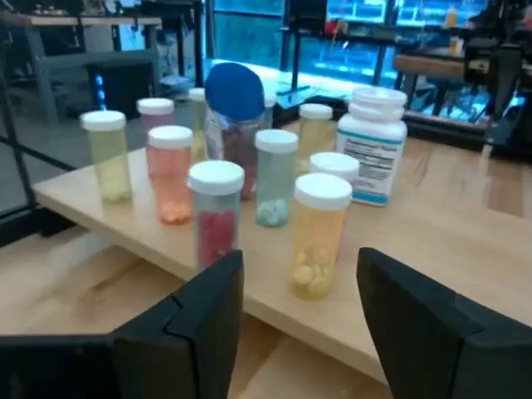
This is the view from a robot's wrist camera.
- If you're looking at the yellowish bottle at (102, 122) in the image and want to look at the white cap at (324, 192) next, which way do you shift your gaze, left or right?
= right
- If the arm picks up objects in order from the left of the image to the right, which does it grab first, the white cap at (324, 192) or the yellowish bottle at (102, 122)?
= the yellowish bottle
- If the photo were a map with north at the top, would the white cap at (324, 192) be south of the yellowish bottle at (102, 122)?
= yes
